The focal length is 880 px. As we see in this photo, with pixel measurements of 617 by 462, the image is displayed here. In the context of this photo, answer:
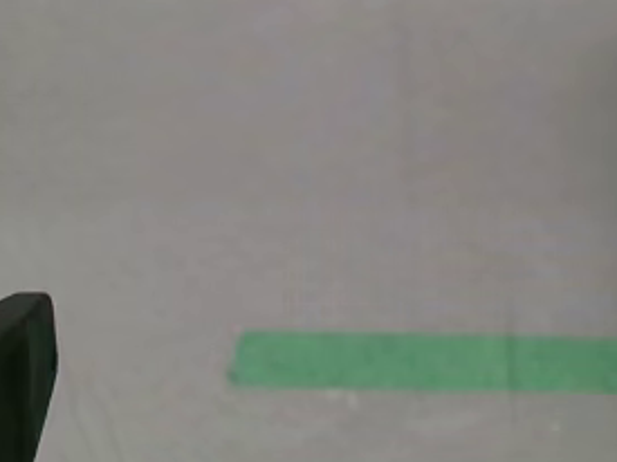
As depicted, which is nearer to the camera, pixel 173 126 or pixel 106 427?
pixel 106 427

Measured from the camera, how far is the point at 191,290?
0.301 meters

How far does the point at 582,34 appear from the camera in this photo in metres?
0.337

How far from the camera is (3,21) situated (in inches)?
12.81

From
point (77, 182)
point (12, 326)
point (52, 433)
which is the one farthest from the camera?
point (77, 182)

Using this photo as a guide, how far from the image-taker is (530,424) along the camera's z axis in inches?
11.67

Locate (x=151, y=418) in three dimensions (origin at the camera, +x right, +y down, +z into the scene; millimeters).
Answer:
(-51, 61, 289)

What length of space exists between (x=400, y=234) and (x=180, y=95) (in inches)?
3.73

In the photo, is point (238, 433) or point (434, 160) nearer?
point (238, 433)

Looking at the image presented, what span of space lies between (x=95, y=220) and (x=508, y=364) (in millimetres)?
150

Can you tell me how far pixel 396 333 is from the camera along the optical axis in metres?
0.302

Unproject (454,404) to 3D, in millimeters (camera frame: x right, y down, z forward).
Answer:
(48, 58, 296)

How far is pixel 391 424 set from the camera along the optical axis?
0.293 m

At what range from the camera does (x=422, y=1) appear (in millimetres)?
337

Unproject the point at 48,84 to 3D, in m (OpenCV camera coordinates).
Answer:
(-0.095, -0.054, 0.319)

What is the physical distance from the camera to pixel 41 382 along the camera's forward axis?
10.2 centimetres

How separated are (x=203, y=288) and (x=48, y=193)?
0.064 metres

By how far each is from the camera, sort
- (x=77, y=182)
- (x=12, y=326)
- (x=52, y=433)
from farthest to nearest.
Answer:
(x=77, y=182) > (x=52, y=433) > (x=12, y=326)

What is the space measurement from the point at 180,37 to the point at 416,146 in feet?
0.319

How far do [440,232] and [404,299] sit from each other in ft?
0.091

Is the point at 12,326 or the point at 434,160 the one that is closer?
the point at 12,326

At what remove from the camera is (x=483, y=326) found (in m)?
0.304

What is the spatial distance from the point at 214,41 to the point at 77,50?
0.051 m
